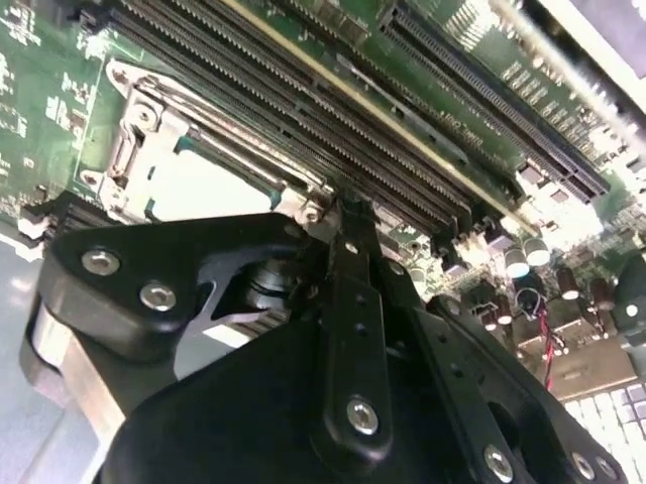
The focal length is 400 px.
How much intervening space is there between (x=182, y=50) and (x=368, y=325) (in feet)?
0.33

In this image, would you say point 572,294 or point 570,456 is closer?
point 570,456

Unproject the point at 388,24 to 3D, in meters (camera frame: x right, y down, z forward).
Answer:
(0.017, -0.055, 0.101)

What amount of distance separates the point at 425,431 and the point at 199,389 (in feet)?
0.13

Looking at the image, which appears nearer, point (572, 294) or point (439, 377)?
point (439, 377)

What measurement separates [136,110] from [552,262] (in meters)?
0.17

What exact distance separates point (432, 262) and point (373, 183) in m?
0.05

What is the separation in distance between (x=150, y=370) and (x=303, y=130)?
9.3 centimetres

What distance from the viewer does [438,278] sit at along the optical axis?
0.18 meters

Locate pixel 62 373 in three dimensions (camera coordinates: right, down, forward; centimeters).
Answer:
(-4.9, 2.5, 7.5)

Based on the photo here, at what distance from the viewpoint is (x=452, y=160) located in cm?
12.7

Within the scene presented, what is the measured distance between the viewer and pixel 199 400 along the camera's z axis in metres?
0.06

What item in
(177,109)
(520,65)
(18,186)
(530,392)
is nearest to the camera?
(530,392)

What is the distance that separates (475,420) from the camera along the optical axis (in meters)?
0.07

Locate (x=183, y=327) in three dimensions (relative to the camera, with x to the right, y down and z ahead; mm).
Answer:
(-24, 15, 70)

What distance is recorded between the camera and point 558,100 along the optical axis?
0.386 feet

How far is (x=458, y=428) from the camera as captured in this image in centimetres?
6.7

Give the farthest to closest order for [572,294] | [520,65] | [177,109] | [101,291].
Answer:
[572,294] → [177,109] → [520,65] → [101,291]

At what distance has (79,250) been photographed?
70mm

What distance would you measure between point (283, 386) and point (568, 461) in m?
0.06

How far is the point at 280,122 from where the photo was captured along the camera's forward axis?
0.14 metres

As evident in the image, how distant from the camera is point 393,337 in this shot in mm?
100
